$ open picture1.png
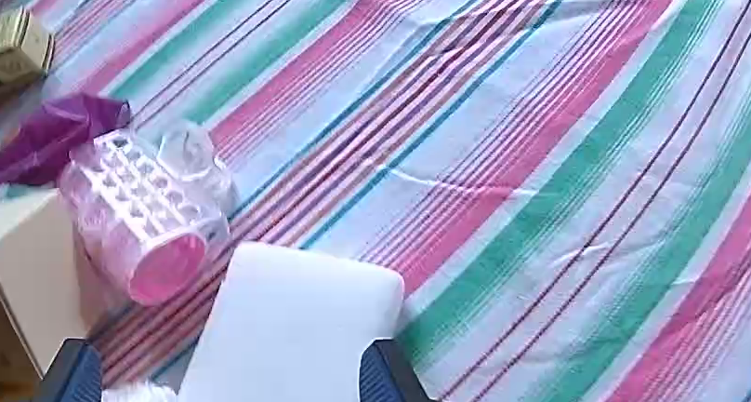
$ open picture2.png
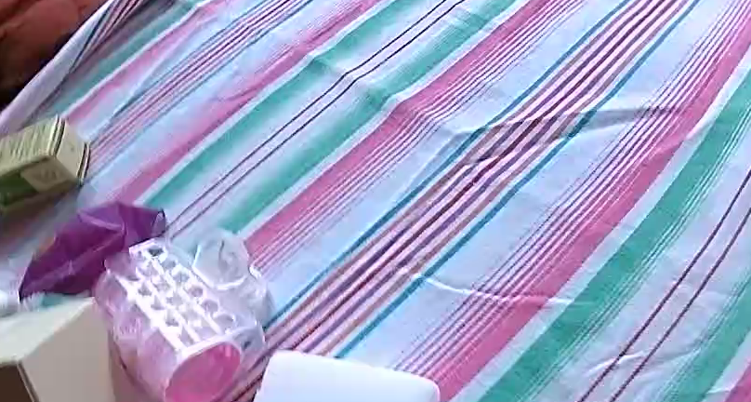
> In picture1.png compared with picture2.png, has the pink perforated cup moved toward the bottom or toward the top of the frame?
toward the top
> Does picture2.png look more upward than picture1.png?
yes
